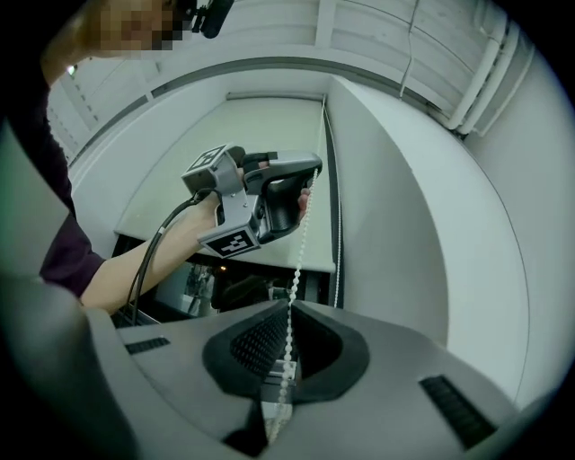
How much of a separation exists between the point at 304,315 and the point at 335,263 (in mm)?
247

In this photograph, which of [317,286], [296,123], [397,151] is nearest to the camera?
[397,151]

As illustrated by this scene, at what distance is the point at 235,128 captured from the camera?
1.779 feet

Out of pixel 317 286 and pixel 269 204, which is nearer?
pixel 269 204

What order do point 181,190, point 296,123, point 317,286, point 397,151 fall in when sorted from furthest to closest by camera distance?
point 296,123 → point 181,190 → point 317,286 → point 397,151

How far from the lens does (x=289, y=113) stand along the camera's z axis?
2.043 ft

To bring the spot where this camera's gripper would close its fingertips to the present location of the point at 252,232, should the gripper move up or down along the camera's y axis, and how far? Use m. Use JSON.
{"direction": "up", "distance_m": 0.049}

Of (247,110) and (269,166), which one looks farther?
(247,110)

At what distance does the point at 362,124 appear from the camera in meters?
0.242

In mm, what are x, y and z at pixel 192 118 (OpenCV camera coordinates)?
(-564, -652, 569)

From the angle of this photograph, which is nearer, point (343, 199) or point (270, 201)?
point (270, 201)

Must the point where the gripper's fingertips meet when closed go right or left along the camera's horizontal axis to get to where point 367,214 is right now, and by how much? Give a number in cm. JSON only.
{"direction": "right", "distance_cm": 15.4}

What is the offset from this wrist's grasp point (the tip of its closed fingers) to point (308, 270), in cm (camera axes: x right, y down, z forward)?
(5.5, 4.7, 20.2)

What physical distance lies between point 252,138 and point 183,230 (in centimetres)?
49.8

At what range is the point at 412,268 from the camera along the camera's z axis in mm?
114

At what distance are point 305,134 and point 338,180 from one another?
0.290 m

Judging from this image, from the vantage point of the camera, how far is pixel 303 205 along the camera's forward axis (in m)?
0.194

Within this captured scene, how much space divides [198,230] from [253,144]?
455 millimetres

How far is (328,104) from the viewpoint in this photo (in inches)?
26.80

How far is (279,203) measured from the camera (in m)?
0.195

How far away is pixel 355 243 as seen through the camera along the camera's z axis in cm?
26.9

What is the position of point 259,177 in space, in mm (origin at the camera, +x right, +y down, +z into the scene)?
(-39, -68, 174)

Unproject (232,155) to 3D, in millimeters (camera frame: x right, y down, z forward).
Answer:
(-79, -102, 171)

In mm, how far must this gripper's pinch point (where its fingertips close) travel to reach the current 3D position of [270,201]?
128

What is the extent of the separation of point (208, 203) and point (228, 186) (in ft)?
0.164

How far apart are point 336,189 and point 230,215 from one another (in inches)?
13.93

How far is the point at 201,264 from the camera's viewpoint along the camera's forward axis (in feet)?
1.010
